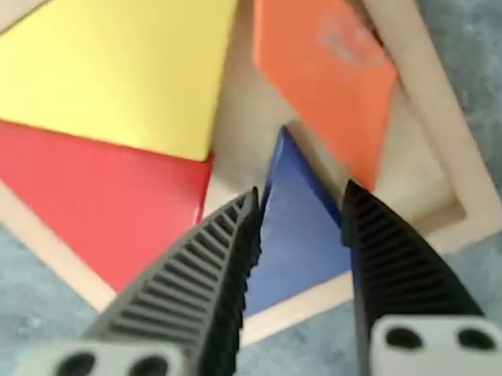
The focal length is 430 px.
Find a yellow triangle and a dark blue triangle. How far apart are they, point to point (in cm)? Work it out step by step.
Yellow triangle: pixel (116, 62), depth ~ 9.9 cm
Dark blue triangle: pixel (303, 255), depth ~ 13.2 cm
Offset across the image ~ 6.8 cm
Depth offset = 13.2 - 9.9 = 3.3 cm
Total distance = sqrt(offset across the image**2 + depth offset**2) = sqrt(6.8**2 + 3.3**2) = 7.6 cm
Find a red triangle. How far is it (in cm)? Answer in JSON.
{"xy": [118, 203], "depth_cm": 11.4}
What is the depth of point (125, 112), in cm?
10.4
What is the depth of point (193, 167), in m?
0.111
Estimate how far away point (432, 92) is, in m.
0.109
